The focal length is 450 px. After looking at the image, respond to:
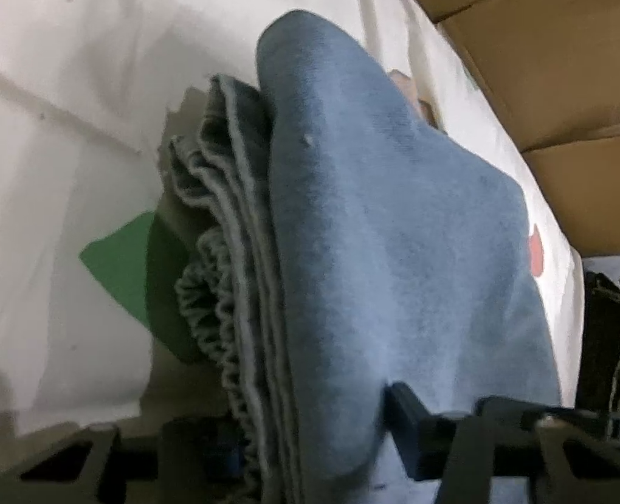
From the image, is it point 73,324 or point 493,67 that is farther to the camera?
point 493,67

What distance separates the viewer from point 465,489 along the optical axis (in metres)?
0.07

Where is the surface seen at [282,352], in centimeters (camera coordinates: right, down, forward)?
(-0.8, 2.8, 12.3)

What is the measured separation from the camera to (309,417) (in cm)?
11.4

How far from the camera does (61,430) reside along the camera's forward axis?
113 mm

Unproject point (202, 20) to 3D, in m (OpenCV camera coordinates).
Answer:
(-0.048, -0.103, 0.177)

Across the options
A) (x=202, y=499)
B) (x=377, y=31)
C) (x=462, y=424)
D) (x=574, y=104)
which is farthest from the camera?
(x=574, y=104)

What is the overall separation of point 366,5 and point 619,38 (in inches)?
11.10

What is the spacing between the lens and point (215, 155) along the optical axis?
13.6cm

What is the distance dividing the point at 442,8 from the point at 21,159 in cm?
42.2

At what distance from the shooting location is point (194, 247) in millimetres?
160

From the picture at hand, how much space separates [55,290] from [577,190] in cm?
56.9

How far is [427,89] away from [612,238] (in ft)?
1.31

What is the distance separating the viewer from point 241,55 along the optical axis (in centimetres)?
19.3

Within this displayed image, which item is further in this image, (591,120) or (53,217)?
(591,120)

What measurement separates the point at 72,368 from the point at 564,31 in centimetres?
48.3

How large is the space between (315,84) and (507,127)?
0.42 metres

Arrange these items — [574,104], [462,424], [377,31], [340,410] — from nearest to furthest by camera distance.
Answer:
[462,424] < [340,410] < [377,31] < [574,104]

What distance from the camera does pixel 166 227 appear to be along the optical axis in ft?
0.50

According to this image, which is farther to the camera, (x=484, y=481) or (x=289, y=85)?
(x=289, y=85)

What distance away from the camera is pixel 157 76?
159 mm

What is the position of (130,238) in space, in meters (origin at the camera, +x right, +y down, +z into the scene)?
(-0.060, -0.005, 0.143)

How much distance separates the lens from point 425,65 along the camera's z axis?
339 mm
